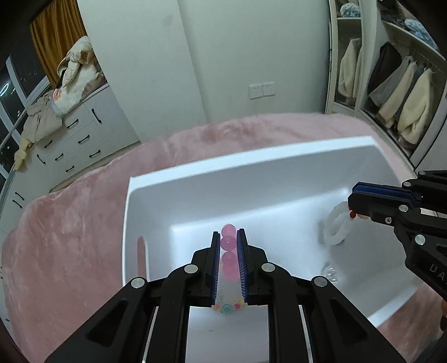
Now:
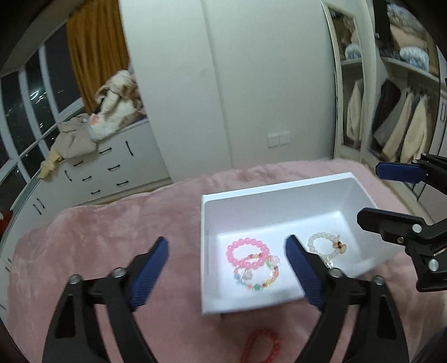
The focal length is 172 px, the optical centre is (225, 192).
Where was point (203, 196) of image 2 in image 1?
[130, 180]
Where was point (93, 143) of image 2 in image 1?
[59, 119]
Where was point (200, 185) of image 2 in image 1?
[152, 153]
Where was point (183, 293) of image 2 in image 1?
hidden
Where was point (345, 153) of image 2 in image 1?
[336, 109]
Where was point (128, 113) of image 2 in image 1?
[91, 79]
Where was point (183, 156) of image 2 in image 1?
[150, 115]
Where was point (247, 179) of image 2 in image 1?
[215, 139]
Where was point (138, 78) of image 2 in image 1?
[92, 40]
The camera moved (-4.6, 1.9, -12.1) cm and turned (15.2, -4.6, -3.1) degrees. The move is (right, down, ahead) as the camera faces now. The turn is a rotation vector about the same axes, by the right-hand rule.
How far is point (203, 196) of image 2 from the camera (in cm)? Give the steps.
Match in image 1: (130, 180)
Lens distortion: too large to triangulate
Estimated depth ≈ 28.2 cm
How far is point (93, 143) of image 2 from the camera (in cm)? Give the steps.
Match in image 1: (59, 119)
Lens distortion: too large to triangulate
Estimated depth ≈ 100.5 cm
